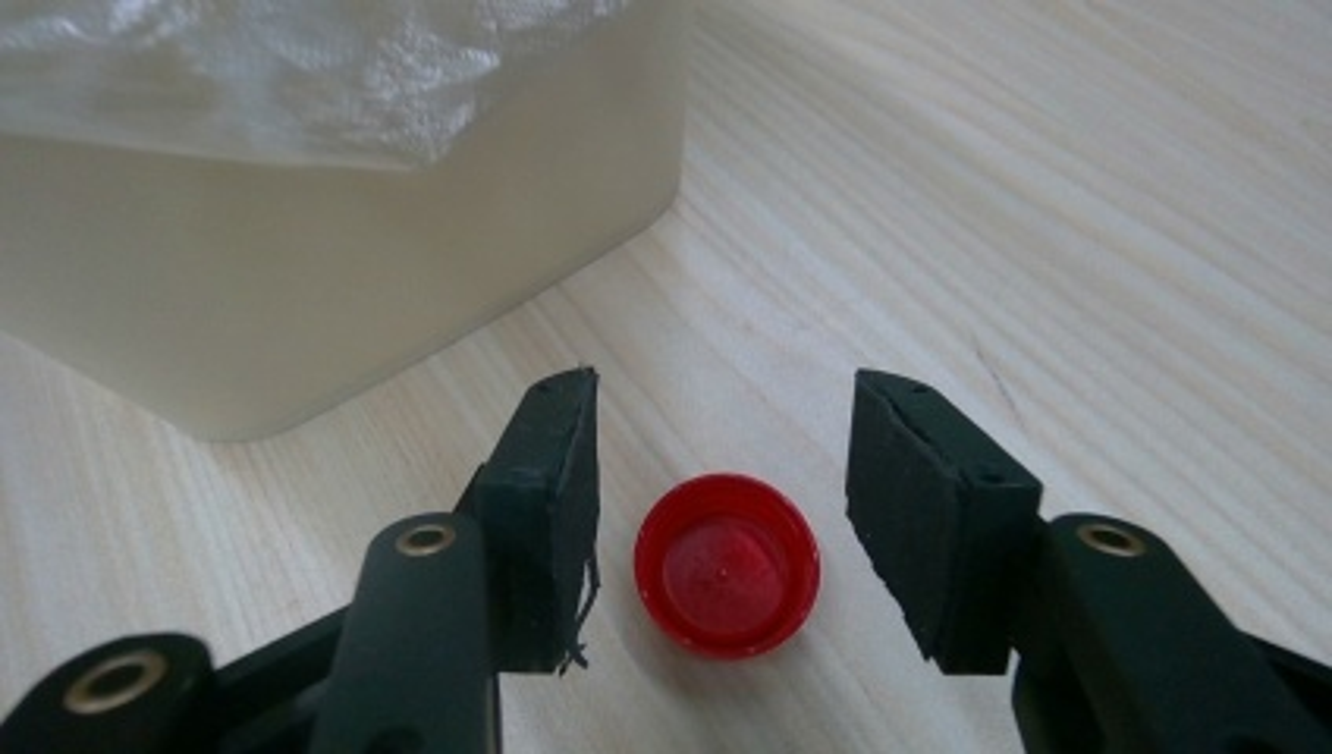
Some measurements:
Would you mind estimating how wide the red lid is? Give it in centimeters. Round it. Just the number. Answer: 3
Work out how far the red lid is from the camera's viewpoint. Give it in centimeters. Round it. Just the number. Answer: 13
